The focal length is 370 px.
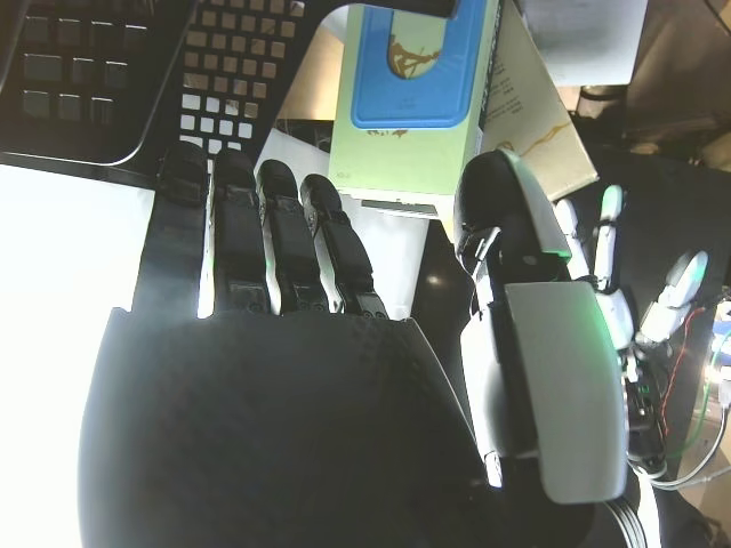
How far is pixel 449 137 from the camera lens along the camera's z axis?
0.360 meters

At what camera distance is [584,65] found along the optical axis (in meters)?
0.470

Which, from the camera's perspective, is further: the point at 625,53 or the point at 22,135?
the point at 625,53

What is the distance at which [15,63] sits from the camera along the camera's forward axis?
167 millimetres

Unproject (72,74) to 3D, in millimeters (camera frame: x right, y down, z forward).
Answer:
(-146, -109, 169)

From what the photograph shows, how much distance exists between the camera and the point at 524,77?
34.7cm

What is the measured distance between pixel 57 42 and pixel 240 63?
155 mm

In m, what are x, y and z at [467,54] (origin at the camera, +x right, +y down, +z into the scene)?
(0.098, -0.233, 0.343)

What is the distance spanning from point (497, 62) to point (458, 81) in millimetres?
55

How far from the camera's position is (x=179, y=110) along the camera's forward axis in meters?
0.300

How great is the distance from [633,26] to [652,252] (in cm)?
54.2

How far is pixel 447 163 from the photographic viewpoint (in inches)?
14.30

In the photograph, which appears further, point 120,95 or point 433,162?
point 433,162

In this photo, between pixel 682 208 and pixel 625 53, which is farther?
pixel 682 208

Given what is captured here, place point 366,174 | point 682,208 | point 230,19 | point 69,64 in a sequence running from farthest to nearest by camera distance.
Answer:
point 682,208 > point 366,174 > point 230,19 > point 69,64

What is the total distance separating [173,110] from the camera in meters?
0.298

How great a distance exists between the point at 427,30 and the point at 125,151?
0.326 metres

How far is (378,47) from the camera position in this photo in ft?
1.265

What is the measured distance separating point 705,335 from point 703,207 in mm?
279

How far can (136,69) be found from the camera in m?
0.170

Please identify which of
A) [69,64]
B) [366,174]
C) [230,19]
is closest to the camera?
[69,64]

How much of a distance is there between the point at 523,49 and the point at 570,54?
16.8 cm

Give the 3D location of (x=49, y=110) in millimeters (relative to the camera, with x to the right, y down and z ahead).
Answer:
(-160, -93, 172)
